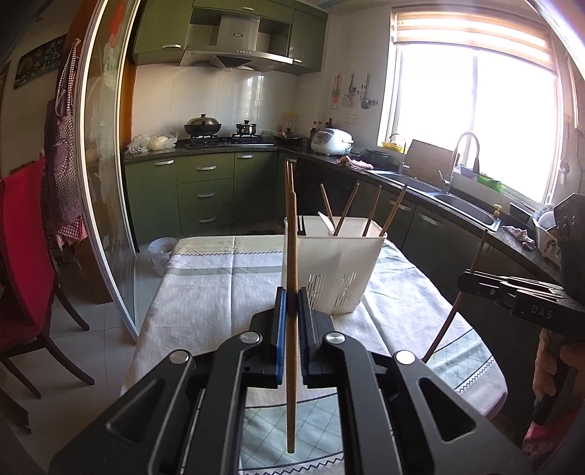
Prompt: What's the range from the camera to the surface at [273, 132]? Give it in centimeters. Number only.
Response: 219.1

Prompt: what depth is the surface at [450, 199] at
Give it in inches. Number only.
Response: 41.3

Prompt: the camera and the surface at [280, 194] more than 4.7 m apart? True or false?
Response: False

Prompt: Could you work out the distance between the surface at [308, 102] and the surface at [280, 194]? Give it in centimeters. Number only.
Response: 108.0

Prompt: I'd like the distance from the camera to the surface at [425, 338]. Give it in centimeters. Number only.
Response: 32.2

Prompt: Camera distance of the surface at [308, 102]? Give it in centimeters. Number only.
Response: 203.4

